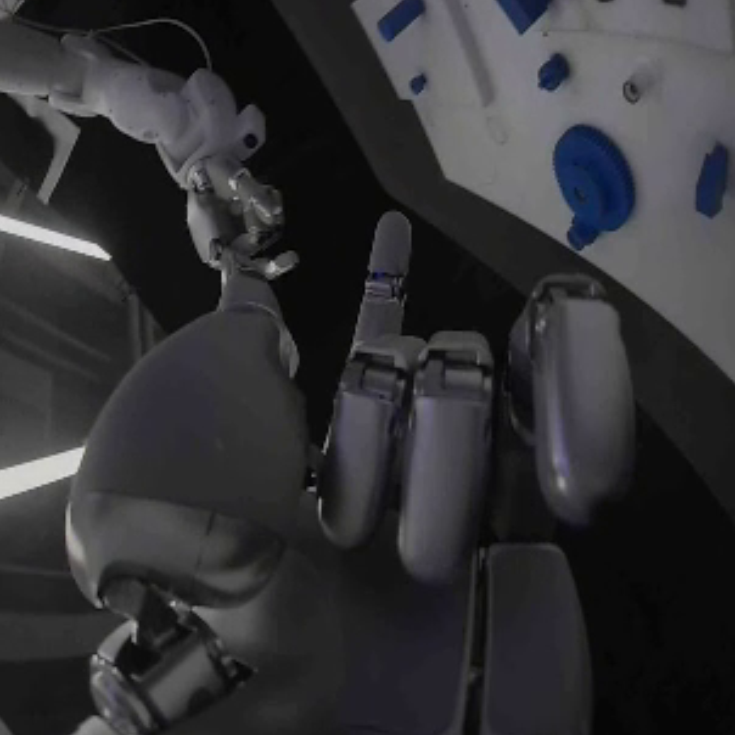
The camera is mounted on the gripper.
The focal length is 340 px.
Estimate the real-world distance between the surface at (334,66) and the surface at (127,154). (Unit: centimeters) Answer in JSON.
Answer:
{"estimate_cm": 67.1}
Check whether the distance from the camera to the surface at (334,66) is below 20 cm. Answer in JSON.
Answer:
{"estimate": false}
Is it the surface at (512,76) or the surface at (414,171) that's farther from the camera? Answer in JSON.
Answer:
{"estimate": "surface at (414,171)"}
